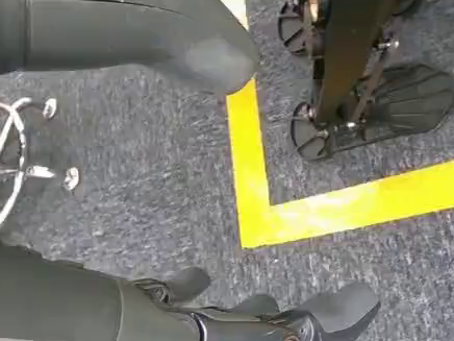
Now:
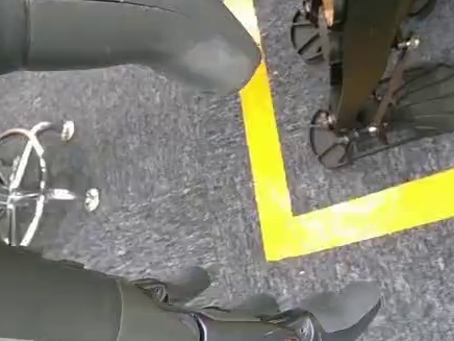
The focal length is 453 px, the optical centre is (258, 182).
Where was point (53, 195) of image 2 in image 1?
[32, 172]
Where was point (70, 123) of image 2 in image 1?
[52, 101]
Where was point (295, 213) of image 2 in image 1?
[272, 202]
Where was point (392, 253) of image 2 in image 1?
[363, 246]
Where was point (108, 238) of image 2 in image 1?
[86, 218]
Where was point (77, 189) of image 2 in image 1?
[57, 167]
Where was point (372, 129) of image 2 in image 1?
[351, 125]
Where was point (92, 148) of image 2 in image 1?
[73, 127]
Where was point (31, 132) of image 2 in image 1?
[12, 108]
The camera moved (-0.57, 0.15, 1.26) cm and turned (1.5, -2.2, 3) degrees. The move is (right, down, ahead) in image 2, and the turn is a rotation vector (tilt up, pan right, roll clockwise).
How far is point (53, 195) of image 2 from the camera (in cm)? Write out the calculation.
Same point in image 1: (32, 172)
Lens distortion: small
Corrected for the turn = (32, 172) rotated by (-1.5, 2.2, -3) degrees = (53, 195)
Shift in x = 53 - 53 = 0 px, too small to triangulate
Depth by eye ~ 102.8 cm
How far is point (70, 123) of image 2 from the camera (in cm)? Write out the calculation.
Same point in image 1: (52, 101)
Lens distortion: small
Corrected for the turn = (52, 101) rotated by (-1.5, 2.2, -3) degrees = (70, 125)
Shift in y = 125 - 123 = 2 px, too small to triangulate
Depth by eye ~ 110.2 cm
